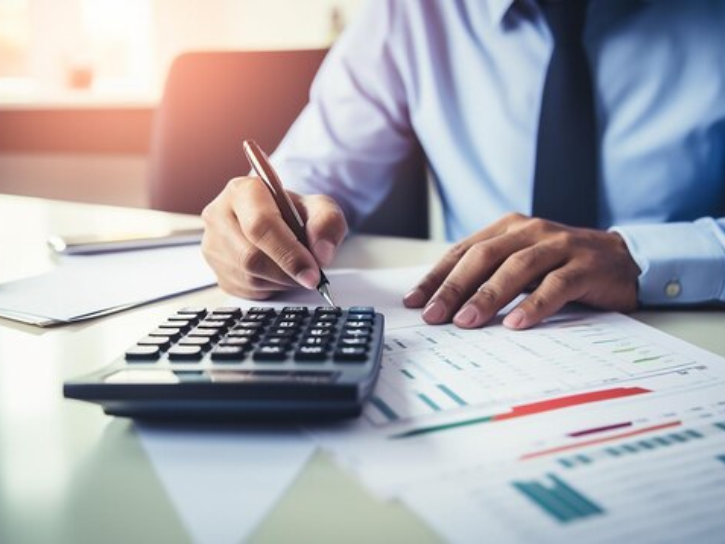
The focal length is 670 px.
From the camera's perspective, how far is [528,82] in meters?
0.93

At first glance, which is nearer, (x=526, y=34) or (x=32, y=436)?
(x=32, y=436)

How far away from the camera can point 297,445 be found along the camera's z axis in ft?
1.05

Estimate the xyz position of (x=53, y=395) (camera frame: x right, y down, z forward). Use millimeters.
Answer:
(-181, 73, 400)

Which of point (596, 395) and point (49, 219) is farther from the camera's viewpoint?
point (49, 219)

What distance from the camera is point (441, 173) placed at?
1.03 metres

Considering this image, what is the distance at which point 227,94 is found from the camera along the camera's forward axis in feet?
4.10

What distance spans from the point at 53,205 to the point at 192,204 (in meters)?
0.24

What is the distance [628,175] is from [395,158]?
379mm

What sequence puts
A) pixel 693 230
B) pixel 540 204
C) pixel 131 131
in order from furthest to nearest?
pixel 131 131 → pixel 540 204 → pixel 693 230

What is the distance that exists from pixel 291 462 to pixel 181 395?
65 millimetres

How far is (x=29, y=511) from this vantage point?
0.91ft

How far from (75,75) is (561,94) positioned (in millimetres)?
2013

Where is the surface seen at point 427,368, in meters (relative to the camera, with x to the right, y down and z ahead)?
(0.04, 0.06, 0.41)

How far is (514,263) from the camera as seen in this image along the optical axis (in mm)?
529

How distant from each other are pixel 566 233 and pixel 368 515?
0.37 m

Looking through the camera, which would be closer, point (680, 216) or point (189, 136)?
point (680, 216)

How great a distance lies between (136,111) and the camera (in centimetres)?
204

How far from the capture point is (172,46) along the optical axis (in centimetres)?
225

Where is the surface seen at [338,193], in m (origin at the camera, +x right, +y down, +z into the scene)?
(-0.04, -0.12, 1.01)

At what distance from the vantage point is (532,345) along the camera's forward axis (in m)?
0.45

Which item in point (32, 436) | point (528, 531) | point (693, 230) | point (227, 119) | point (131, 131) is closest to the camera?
point (528, 531)

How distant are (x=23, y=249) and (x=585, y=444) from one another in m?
0.74
